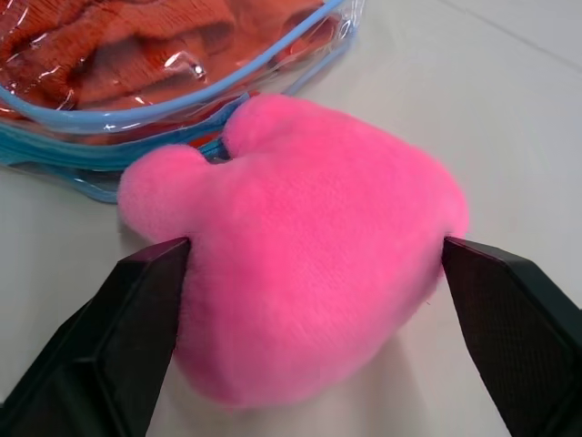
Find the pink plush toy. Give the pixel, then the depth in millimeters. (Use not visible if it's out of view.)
(309, 256), 80 mm
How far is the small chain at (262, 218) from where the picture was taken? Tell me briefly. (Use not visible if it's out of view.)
not visible
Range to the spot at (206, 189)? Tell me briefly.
Maybe 95 mm.
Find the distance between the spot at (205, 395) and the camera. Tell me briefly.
88 mm or so.
